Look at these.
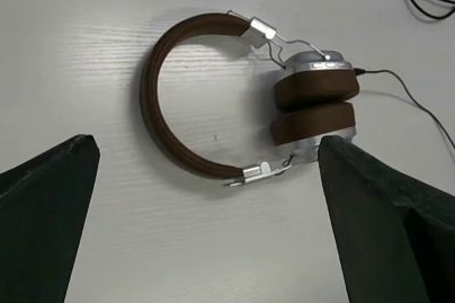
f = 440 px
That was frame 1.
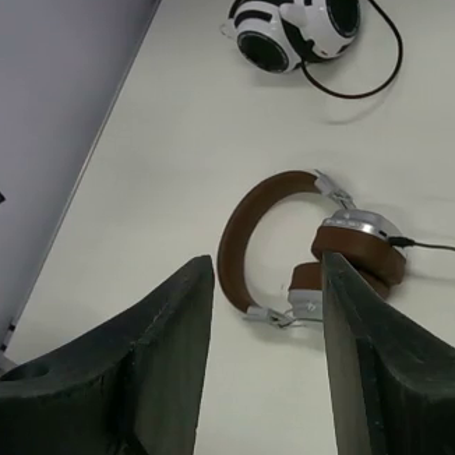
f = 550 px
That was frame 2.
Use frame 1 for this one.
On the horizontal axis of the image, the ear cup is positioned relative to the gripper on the right.
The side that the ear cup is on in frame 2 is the right.
